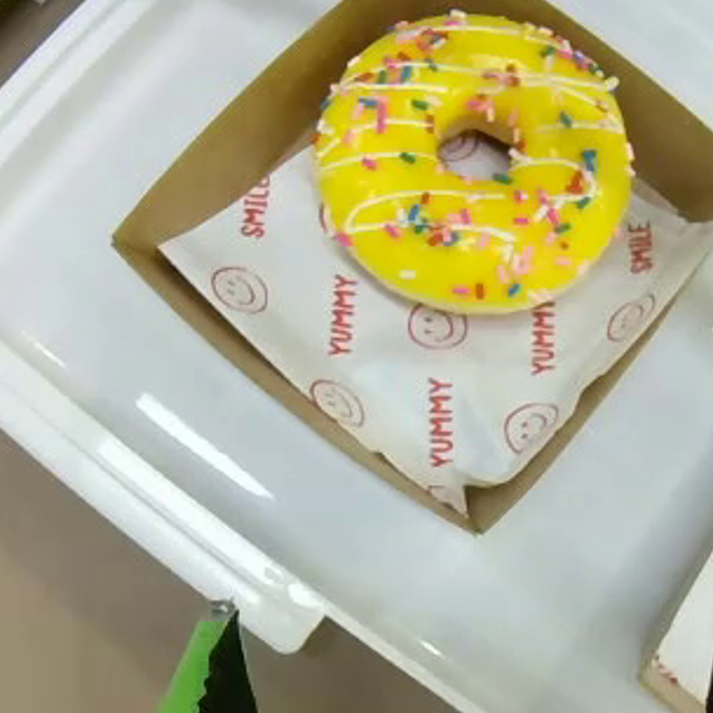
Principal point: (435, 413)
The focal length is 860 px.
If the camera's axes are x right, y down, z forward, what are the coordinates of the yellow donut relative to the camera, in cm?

(0.6, -4.5, 22.6)

